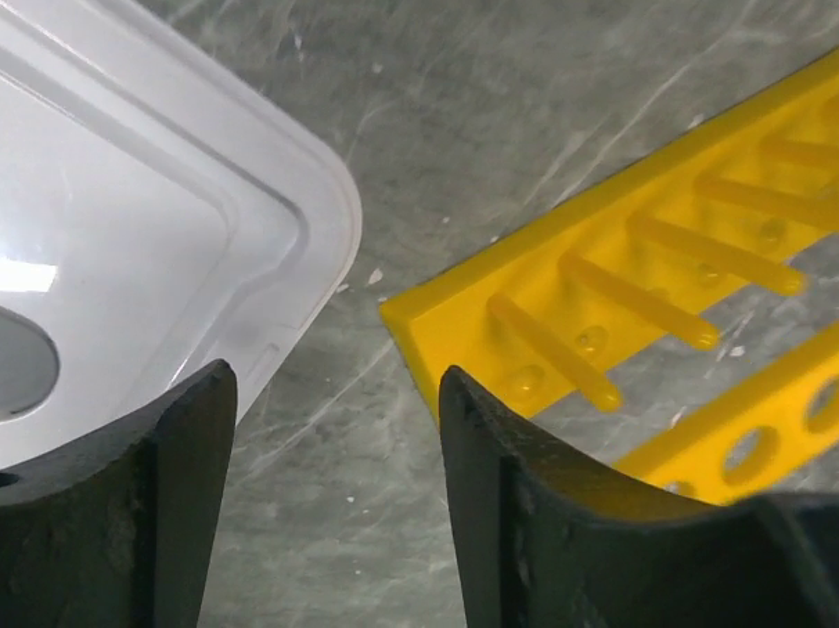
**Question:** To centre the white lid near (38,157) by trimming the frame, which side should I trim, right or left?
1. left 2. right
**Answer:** 2.

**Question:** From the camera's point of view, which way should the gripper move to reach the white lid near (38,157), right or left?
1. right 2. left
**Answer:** 2.

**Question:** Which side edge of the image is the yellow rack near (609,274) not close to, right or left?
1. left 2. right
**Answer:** 1.

